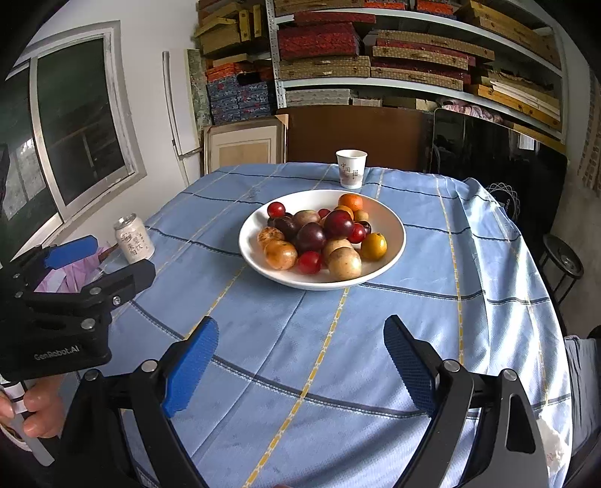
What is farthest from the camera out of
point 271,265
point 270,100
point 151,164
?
point 270,100

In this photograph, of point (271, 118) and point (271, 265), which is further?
point (271, 118)

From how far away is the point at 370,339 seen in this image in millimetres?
239

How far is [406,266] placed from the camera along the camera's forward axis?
1.049 ft

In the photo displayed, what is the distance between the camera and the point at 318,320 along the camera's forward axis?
0.875 ft

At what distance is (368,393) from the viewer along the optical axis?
191mm

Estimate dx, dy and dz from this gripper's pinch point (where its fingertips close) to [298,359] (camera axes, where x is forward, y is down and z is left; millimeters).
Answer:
(100, 73, 5)

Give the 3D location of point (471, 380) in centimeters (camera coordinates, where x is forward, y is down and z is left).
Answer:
(5.6, 4.3, -5.9)

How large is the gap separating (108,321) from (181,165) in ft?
5.457

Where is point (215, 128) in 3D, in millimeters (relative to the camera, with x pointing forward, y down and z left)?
(1406, -923, 630)

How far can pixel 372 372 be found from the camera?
0.685 ft

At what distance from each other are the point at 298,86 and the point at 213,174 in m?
0.949

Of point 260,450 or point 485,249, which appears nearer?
point 260,450

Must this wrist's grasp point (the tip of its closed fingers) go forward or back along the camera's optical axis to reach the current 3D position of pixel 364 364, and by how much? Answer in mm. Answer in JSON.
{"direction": "forward", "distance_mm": 88}

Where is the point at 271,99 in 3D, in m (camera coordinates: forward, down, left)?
(1.274, -1.039, 0.204)

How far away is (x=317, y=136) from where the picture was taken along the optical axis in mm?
1260

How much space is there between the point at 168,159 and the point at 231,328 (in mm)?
1507

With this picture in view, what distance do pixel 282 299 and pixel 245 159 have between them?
4.461ft

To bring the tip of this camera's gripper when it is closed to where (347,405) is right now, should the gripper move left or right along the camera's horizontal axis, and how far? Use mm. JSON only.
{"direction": "right", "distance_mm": 42}

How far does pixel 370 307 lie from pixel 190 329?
0.231 m

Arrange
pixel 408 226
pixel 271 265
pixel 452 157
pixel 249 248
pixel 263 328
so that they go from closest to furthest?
pixel 263 328 → pixel 271 265 → pixel 249 248 → pixel 408 226 → pixel 452 157

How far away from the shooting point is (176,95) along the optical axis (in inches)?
43.78

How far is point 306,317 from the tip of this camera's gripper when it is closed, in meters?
0.146

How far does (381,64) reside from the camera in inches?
35.09

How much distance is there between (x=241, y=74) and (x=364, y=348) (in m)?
1.810

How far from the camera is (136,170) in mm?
1137

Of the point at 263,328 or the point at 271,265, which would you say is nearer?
the point at 263,328
